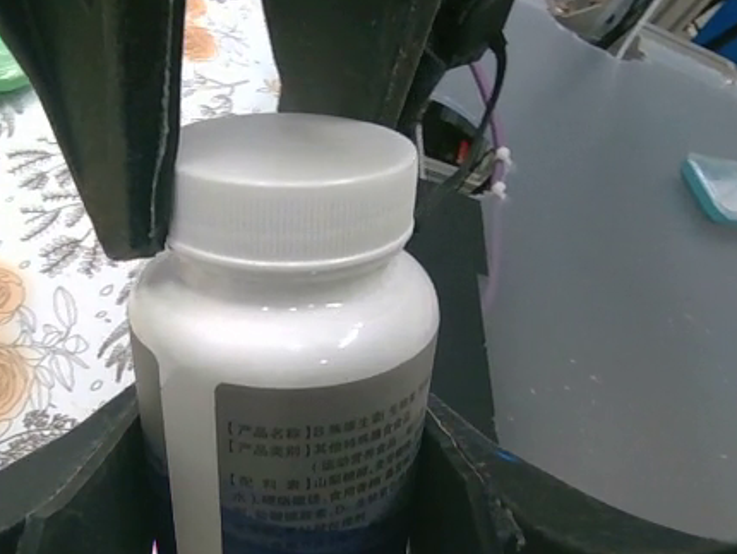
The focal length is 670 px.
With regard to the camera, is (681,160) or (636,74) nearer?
(681,160)

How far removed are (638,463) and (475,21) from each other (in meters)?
0.25

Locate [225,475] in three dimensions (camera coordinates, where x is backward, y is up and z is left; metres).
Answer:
(-0.096, -0.029, 0.021)

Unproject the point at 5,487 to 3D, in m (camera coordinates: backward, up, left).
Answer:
(-0.081, -0.027, 0.047)

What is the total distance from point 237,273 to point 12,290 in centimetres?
22.5

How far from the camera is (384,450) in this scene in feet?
0.33

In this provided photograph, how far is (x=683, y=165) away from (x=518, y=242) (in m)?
0.23

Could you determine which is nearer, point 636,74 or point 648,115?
point 648,115

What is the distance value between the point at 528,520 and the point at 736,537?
36.8 centimetres

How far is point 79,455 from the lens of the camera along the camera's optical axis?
9.3 cm

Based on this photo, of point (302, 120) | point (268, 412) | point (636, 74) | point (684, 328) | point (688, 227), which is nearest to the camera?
point (268, 412)

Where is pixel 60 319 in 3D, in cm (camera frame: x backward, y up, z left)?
(-27.2, -1.8, 13.0)

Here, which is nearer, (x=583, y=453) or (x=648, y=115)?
(x=583, y=453)

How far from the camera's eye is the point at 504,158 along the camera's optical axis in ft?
1.59

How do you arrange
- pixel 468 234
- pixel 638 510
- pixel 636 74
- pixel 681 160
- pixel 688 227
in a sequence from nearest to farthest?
pixel 638 510, pixel 468 234, pixel 688 227, pixel 681 160, pixel 636 74

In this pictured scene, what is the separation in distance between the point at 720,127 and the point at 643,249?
26.3 centimetres

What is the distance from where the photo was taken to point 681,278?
0.50 metres

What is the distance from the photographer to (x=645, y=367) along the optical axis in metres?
0.43

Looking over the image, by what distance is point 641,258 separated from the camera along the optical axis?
0.50 meters

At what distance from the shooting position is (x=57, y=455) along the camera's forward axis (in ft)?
0.30

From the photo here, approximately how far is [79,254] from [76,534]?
23.7 centimetres

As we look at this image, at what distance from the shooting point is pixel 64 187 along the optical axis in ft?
1.02

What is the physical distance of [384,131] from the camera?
4.26 inches
